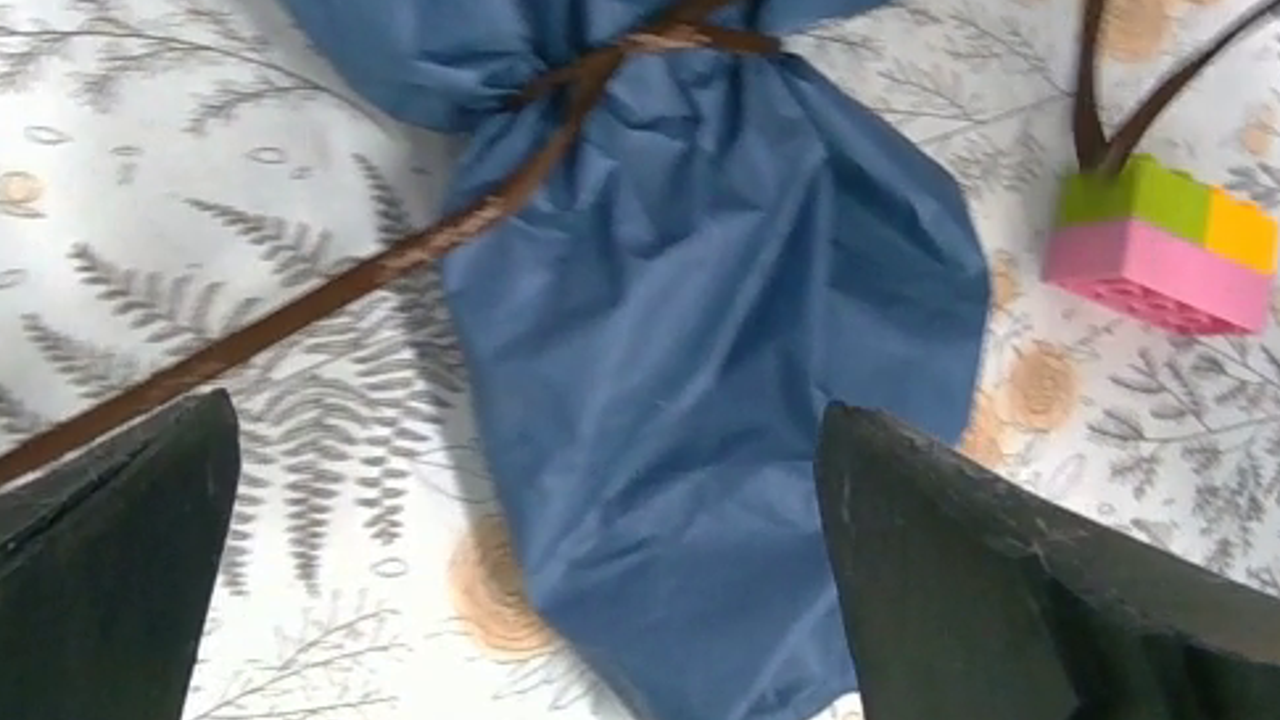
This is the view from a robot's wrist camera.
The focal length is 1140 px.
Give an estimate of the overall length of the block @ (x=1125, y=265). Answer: 7.3 cm
